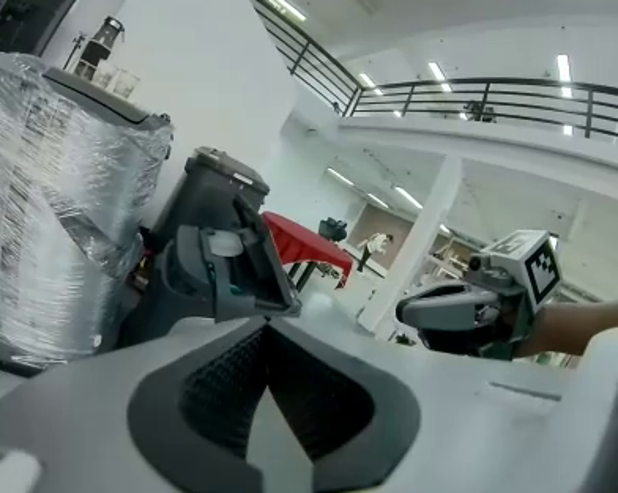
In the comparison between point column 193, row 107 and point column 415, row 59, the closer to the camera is point column 193, row 107.
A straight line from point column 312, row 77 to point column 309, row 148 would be 1.9 m long.
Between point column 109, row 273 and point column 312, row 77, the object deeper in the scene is point column 312, row 77.
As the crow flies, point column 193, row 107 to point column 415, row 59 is 6.5 m.
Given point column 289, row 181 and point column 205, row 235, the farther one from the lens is point column 289, row 181.
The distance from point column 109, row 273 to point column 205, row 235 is 0.4 m.
